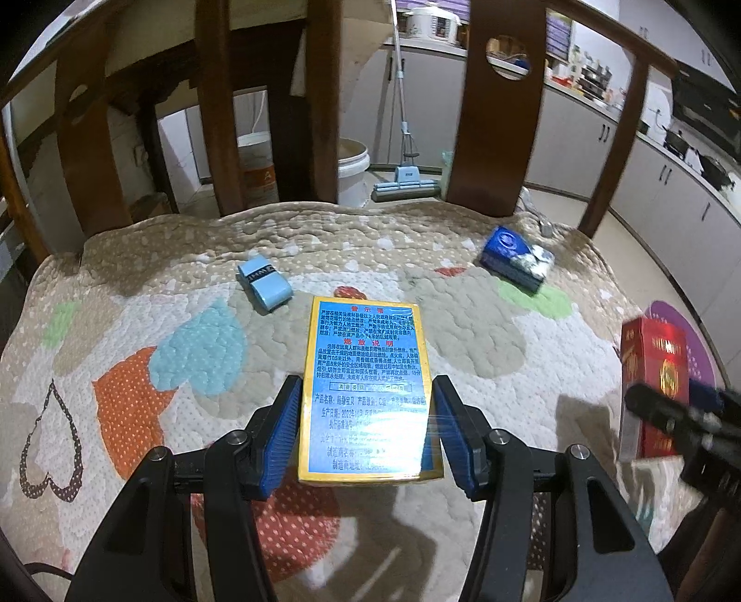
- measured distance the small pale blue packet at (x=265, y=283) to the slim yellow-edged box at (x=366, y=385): 14.9 cm
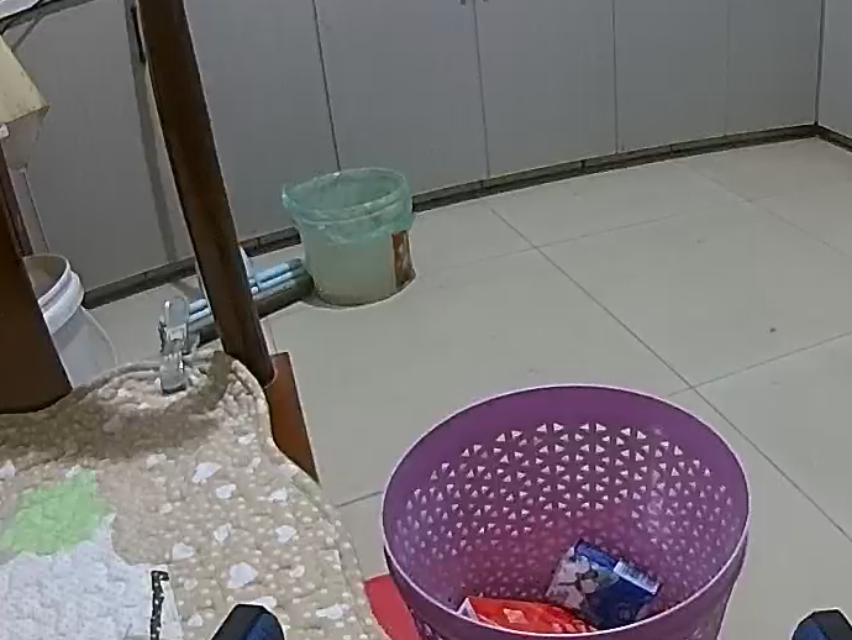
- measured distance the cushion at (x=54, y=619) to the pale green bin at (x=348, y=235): 114.9 cm
